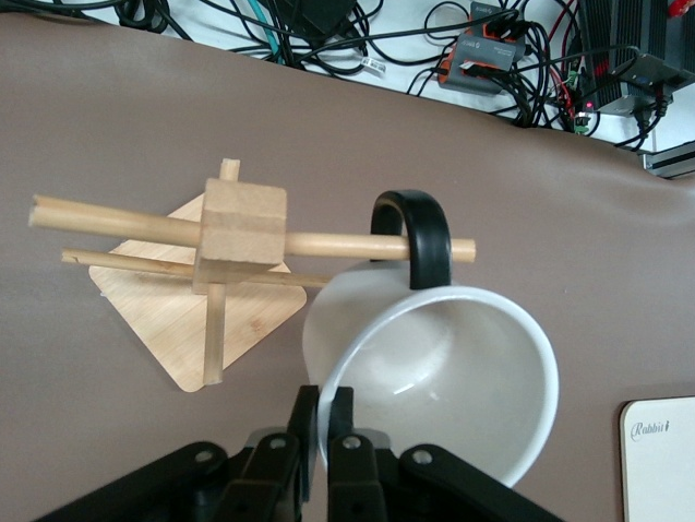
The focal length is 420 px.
**Question:** quick check: the point at (238, 267) or the point at (79, 461) closer to cam?
**Answer:** The point at (238, 267)

**Question:** What's the z-distance of the point at (218, 30) from the camera? I need it in mm. Roughly is fine. Write numbers in words.
**Answer:** Four hundred ninety-two millimetres

**Question:** How far do you reckon the point at (489, 144) is from the point at (79, 461)? I need it in mm. Roughly is fine. Write numbers in words.
**Answer:** Six hundred nine millimetres

**Question:** I need to know if the point at (180, 393) is closer than 300 millimetres to the camera.
**Answer:** Nope

